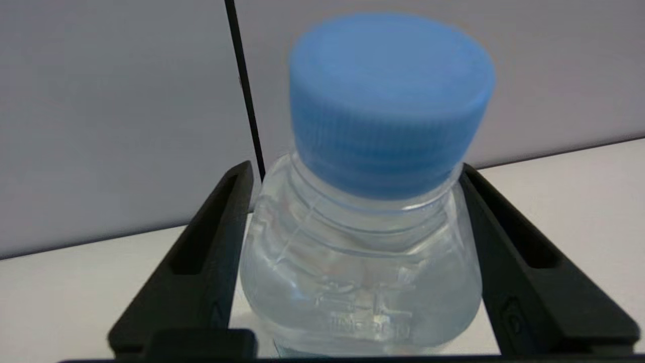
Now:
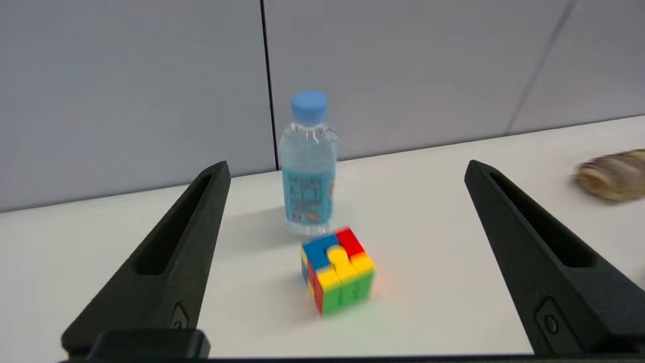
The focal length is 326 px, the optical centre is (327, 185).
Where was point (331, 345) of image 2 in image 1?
out of view
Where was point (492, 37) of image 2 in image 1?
out of view
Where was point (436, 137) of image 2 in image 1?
[569, 135]
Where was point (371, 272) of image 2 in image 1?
out of view
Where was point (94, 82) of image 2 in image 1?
out of view
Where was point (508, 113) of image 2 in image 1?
out of view
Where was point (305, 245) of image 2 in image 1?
out of view
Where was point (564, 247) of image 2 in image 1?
on the gripper
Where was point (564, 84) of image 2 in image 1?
out of view
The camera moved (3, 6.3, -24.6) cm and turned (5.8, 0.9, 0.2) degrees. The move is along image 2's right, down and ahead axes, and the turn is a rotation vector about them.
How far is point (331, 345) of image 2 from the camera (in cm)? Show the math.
Same point in image 1: out of view, so can't triangulate
Depth ≈ 31.0 cm
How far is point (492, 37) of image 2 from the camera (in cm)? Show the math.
Same point in image 1: out of view, so can't triangulate
Depth ≈ 43.6 cm
